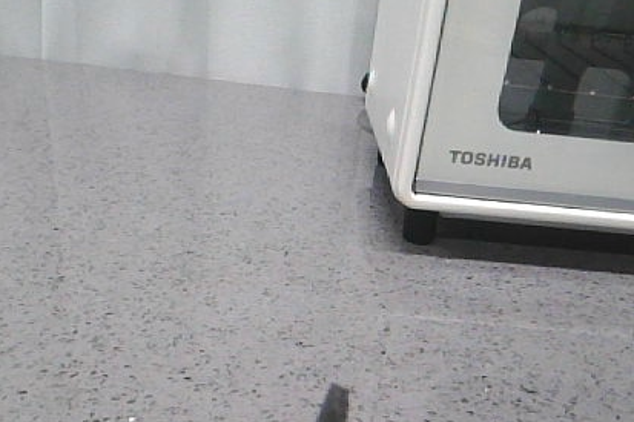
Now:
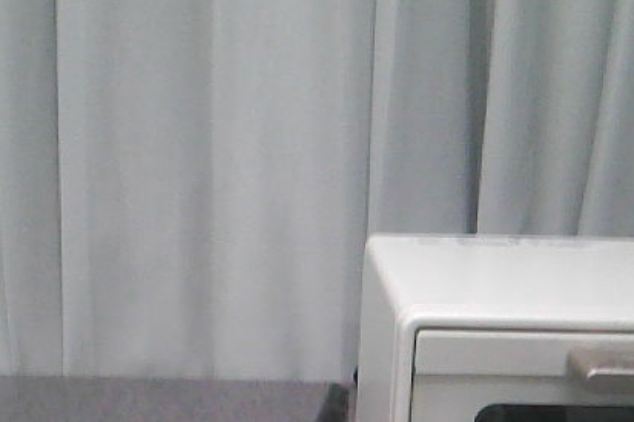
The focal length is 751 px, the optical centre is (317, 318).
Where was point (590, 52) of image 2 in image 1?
out of view
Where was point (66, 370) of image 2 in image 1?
[45, 52]
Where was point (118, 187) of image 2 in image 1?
out of view
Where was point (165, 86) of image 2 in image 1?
out of view
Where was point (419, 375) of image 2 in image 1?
out of view
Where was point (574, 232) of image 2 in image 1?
out of view
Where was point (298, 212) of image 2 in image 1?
out of view
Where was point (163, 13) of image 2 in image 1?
out of view
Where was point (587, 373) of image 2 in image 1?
out of view
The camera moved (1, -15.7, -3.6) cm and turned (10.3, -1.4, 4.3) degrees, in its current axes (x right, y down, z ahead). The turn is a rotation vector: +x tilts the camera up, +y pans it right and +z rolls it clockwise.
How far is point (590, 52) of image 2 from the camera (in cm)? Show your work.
Match in image 1: out of view, so can't triangulate
Depth: about 71.8 cm
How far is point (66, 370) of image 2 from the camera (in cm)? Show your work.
Match in image 1: (45, 52)
Lens distortion: small
Corrected for the turn = (45, 52) rotated by (-10.3, 1.4, -4.3) degrees = (63, 217)
Shift in y = 217 - 370 = -153 px
Pixels from centre = 217 - 318 = -101 px
Depth = (focal length * move down - pixels from centre * move ahead) / shift = (751 * (-15.7) - (-101) * (-3.6)) / (-153) = (-11790.7 - 363.6) / (-153) = -12154.3 / (-153) = 79.4 cm
